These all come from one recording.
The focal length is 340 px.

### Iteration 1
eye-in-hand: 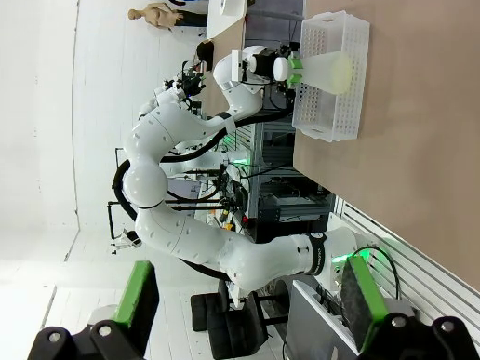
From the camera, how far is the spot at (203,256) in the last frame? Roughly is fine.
About 83 centimeters from the camera.

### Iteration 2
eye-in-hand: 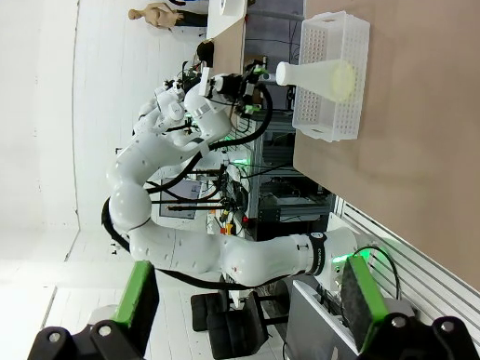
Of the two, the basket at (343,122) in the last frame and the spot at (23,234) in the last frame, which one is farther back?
The spot at (23,234) in the last frame, it's more distant.
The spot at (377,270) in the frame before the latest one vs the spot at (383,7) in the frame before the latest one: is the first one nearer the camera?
No
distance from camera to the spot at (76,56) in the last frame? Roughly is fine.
416 centimeters.
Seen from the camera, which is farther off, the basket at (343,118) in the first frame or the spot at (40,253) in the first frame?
The spot at (40,253) in the first frame is further.
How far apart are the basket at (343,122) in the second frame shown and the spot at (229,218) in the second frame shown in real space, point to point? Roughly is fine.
Somewhere around 162 centimeters.
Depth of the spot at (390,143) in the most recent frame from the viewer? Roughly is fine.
That's 62 centimeters.
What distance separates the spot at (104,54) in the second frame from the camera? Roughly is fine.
About 430 centimeters from the camera.
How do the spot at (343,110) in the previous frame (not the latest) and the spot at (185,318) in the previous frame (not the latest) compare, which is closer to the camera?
The spot at (343,110) in the previous frame (not the latest) is in front.
